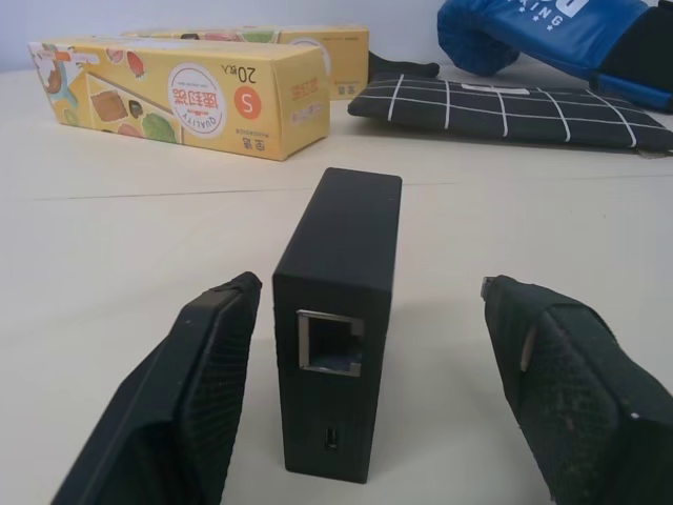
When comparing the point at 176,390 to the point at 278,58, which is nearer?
the point at 176,390

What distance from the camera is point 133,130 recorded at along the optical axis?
316 millimetres

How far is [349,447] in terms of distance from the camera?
0.09 m

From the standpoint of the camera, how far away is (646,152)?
302 millimetres

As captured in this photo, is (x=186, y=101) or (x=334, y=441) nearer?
(x=334, y=441)

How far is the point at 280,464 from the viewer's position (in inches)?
3.93

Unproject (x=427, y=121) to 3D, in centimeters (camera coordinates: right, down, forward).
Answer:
(6.6, -9.6, 30.7)

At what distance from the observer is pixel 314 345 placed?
81mm

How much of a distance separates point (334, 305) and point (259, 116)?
0.720 ft

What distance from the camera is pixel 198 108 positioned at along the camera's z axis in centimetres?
28.3

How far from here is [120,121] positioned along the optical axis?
31.6 cm

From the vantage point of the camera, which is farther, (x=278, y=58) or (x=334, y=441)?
(x=278, y=58)

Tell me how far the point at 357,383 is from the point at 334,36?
399 millimetres

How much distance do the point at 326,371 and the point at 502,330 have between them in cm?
3.8

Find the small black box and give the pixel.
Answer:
(342, 264)

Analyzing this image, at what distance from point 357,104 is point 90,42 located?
19.3cm

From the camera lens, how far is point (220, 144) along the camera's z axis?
0.29 m

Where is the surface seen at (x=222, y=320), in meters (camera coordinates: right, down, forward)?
(-0.021, 0.012, 0.077)
